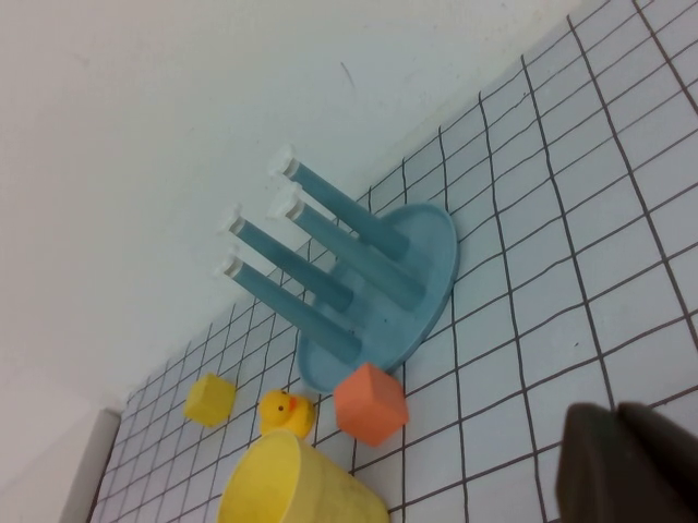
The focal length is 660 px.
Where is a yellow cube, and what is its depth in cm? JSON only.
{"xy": [212, 394], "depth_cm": 64.1}
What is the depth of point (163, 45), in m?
0.547
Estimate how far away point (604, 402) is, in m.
0.327
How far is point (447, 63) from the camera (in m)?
0.560
